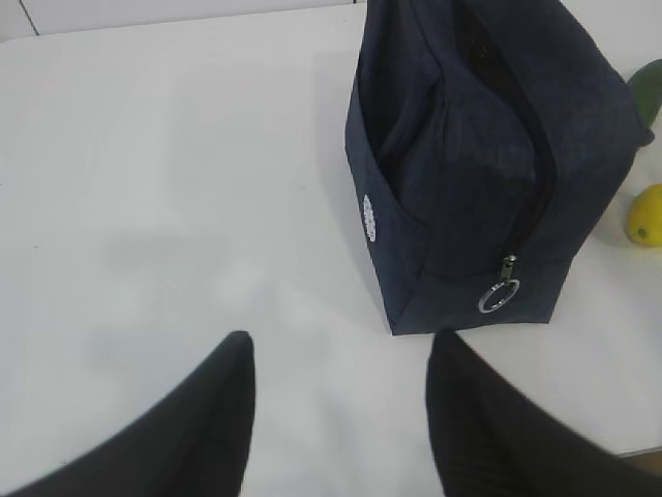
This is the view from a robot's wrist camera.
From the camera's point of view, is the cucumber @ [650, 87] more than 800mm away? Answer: no
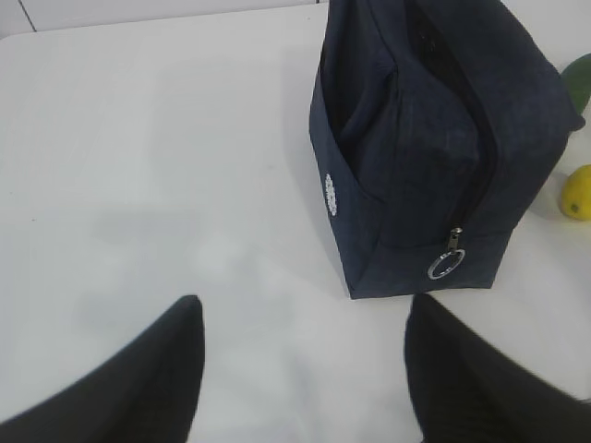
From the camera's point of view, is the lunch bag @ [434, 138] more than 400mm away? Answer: no
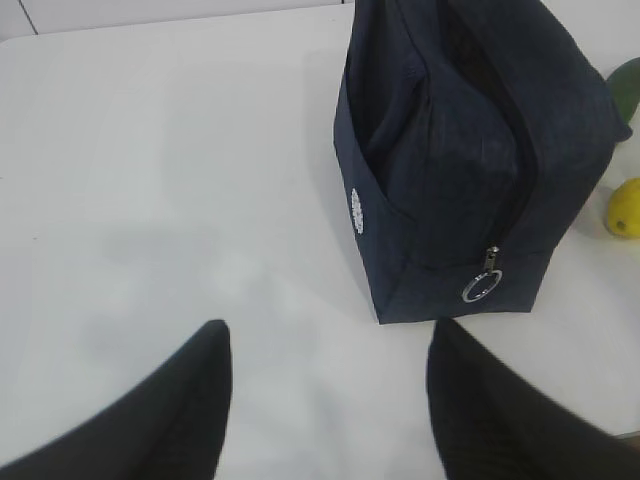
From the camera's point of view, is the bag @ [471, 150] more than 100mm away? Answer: yes
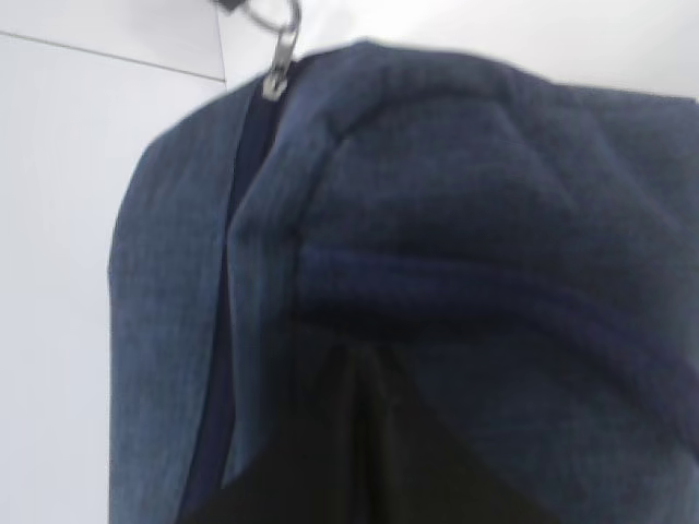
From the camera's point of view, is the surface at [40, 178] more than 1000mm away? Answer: no
